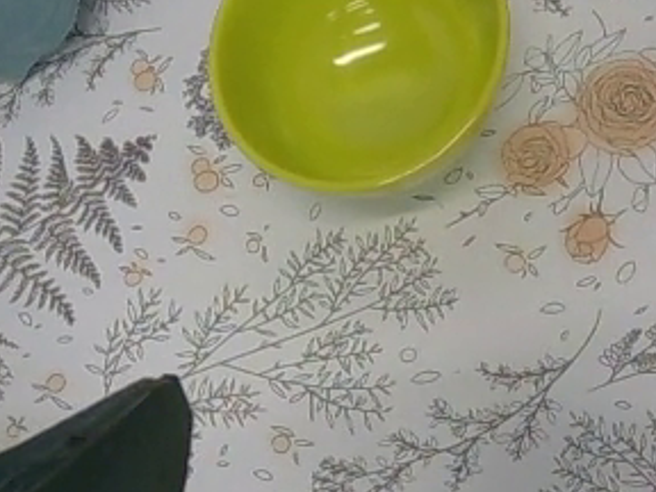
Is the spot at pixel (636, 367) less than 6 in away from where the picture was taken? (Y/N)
N

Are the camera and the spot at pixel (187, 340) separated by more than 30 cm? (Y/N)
Y

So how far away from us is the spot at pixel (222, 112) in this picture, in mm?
329 mm.

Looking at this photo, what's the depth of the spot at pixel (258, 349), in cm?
36.6 cm from the camera.

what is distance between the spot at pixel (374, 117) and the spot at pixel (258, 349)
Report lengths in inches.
Approximately 4.1 in.

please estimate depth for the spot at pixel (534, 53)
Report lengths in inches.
Roughly 14.0 in from the viewpoint.

